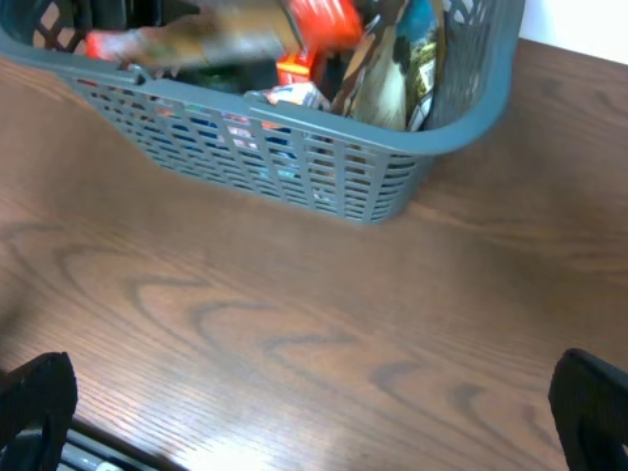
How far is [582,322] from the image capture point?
0.507 m

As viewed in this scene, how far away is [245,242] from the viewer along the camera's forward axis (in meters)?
0.564

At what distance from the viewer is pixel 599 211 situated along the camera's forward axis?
55.5cm

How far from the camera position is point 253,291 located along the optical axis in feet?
1.773

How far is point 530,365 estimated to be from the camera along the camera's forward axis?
493mm

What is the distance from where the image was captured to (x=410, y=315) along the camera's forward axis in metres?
0.520

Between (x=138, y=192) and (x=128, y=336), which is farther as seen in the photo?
(x=138, y=192)

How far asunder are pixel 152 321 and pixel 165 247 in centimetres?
9.7

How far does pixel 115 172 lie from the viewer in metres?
0.609

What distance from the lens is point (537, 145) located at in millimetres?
594

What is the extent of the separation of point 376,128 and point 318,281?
0.933 feet

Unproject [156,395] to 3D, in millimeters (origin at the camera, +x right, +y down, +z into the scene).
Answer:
(-186, 190, 503)

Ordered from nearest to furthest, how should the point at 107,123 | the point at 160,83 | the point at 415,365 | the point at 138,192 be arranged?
the point at 160,83 → the point at 415,365 → the point at 138,192 → the point at 107,123

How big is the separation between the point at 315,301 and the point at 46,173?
434 millimetres

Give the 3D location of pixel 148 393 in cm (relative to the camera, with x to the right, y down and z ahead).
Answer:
(-19.6, 18.7, 50.4)

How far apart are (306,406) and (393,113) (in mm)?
346

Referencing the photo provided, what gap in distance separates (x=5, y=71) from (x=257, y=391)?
650 millimetres

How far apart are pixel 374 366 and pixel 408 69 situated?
34.3 cm

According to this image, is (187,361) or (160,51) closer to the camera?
(160,51)

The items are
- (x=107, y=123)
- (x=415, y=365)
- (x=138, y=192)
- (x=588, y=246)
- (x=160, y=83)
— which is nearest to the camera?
(x=160, y=83)

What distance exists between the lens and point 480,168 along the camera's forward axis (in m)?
0.586

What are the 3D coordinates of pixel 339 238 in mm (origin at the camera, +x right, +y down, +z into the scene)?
(34, 4, 559)

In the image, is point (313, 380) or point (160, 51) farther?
point (313, 380)
